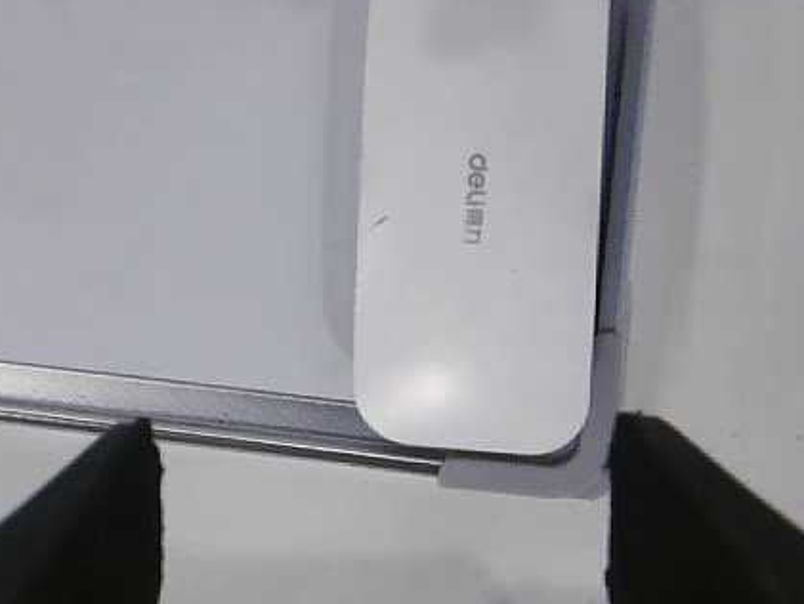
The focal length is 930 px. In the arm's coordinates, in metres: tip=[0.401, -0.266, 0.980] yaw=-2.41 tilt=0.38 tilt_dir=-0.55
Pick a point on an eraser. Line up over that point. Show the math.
Eraser: pixel (480, 192)
Spot straight below the gripper: (424, 349)
Offset right in the image: about 0.015 m
Offset up in the image: about 0.040 m
Image right, in the arm's axes = (cos(yaw), sin(yaw)) = (cos(-2.41), sin(-2.41)) = (-0.744, -0.668)
Image up, in the arm's axes = (-sin(yaw), cos(yaw)) = (0.668, -0.744)
Move = offset right * image right + offset up * image up = 0.015 * (-0.744, -0.668) + 0.040 * (0.668, -0.744) = (0.016, -0.040) m
Target = tip + move = (0.401, -0.266) + (0.016, -0.040) = (0.417, -0.306) m
Length of the move = sqrt(0.016^2 + (-0.040)^2) = 0.043 m
Lined up to begin with (within 0.02 m)? 0.043 >= 0.02, so no
